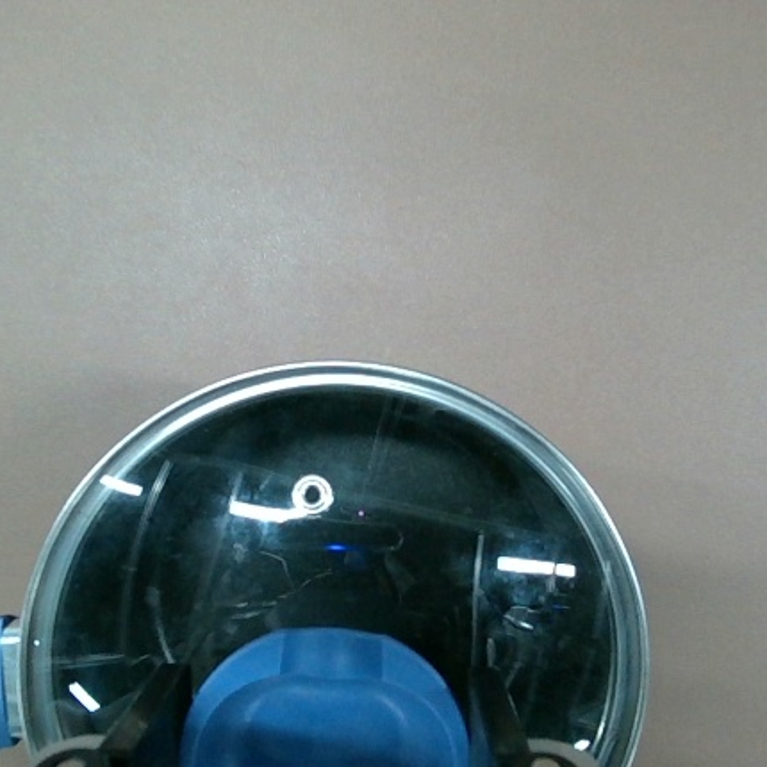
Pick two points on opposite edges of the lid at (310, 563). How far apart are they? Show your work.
Actual span ~ 15.7 cm
Endpoints: (45, 547), (635, 583)
Apparent span = sqrt((635 - 45)**2 + (583 - 547)**2) = 591 px
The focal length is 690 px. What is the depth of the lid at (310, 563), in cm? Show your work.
Depth = focal length * actual span / apparent span = 690 * 15.7 / 591 = 18.3 cm
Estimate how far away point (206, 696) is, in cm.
13.8
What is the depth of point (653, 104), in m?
0.27
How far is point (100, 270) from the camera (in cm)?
26.7
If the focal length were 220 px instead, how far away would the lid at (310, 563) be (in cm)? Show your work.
Depth = focal length * actual span / apparent span = 220 * 15.7 / 591 = 5.8 cm
